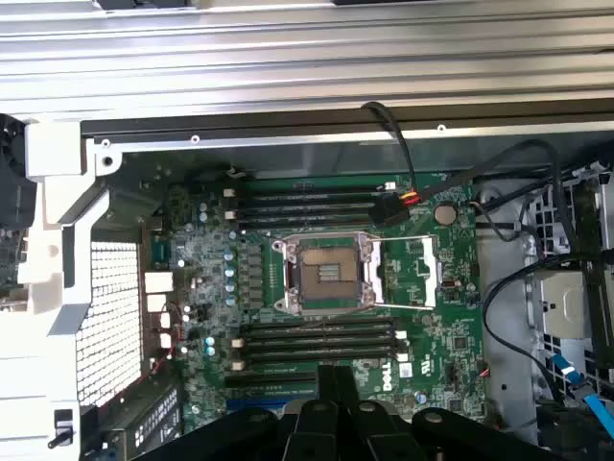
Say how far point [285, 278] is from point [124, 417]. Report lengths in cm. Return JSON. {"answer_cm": 16.7}
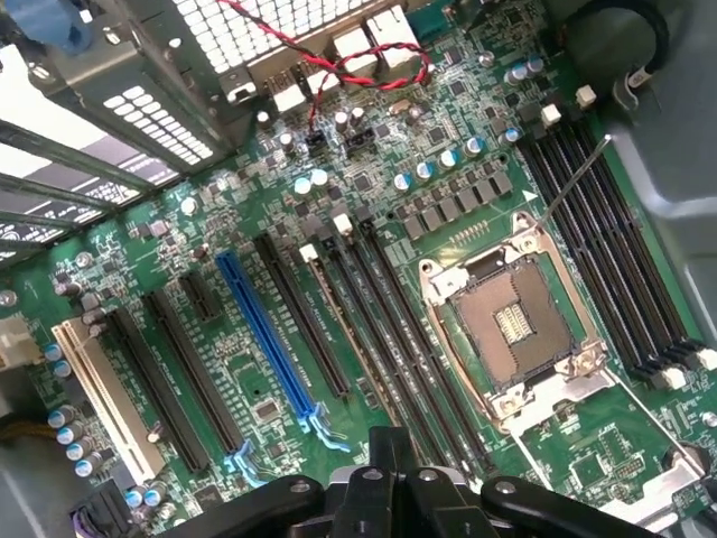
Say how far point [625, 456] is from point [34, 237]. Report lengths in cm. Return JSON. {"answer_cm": 33.6}
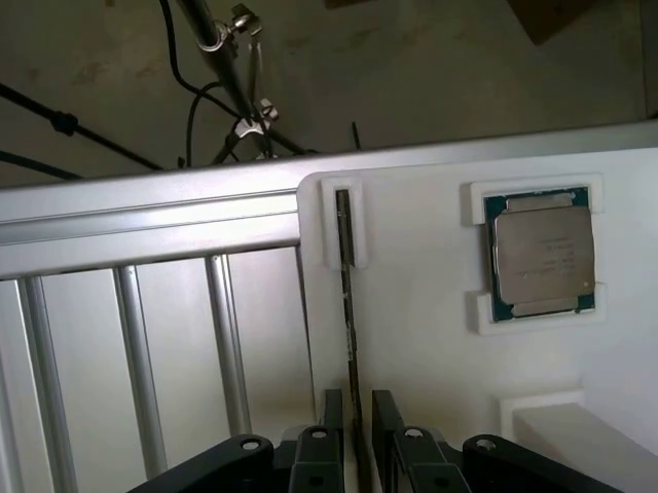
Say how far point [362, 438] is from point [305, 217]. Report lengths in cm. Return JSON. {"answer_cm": 9.8}
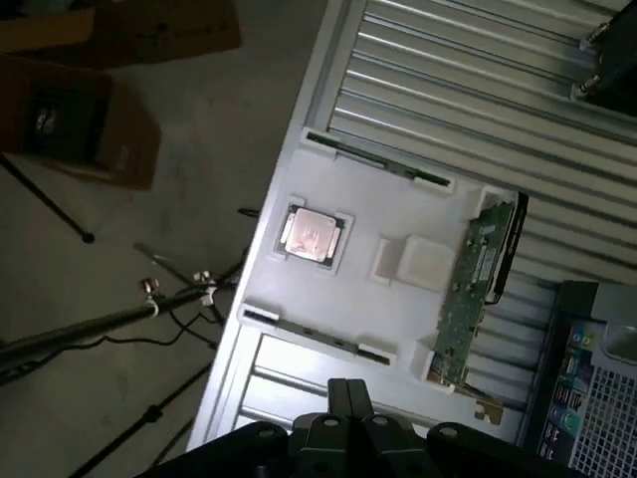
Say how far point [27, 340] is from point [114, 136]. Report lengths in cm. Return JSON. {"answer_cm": 77.1}
